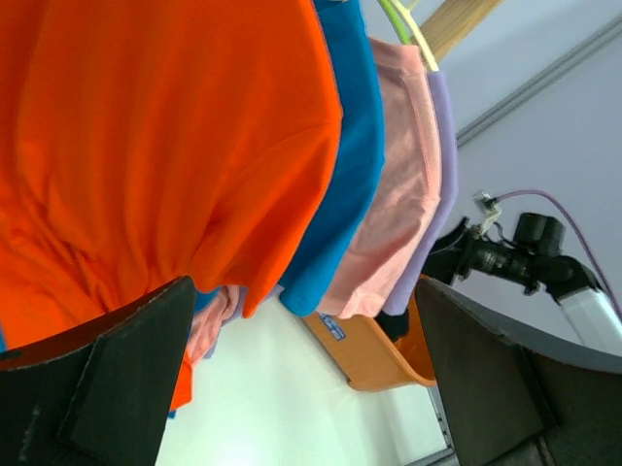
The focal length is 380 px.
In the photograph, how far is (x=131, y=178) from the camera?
1.212 ft

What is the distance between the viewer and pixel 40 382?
0.062 meters

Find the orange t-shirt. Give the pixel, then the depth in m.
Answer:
(165, 146), 0.341 m

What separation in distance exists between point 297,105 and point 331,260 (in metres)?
0.163

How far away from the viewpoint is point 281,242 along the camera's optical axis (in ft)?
1.047

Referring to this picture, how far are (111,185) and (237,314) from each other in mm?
247

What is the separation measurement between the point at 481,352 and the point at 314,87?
0.215m

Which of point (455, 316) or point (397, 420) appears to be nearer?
point (455, 316)

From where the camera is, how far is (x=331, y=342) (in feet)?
2.349

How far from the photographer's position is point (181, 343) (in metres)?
0.132

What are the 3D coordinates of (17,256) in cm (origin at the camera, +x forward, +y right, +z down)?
(42.8, -33.8, 2.3)

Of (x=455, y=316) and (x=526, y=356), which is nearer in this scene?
(x=526, y=356)

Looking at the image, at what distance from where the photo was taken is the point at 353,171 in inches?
13.30

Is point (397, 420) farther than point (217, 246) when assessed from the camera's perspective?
Yes

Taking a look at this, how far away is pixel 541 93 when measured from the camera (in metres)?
0.905

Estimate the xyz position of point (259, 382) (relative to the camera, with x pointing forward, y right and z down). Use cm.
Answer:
(63.0, -8.9, 24.4)

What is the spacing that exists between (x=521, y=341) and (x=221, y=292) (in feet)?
1.611

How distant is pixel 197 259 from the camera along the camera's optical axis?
38.0 centimetres
